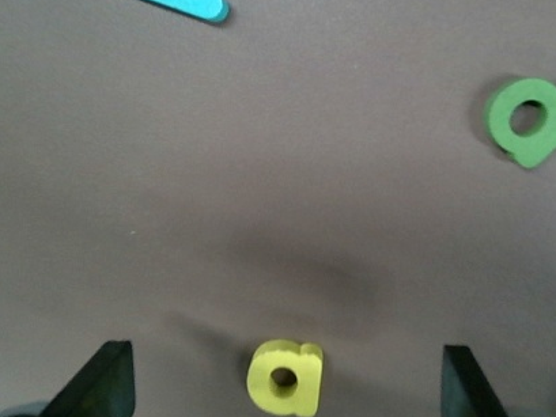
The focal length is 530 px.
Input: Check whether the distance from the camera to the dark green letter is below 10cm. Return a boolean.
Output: false
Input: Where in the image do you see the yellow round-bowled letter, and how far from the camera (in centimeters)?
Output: column 286, row 378, 19.2cm
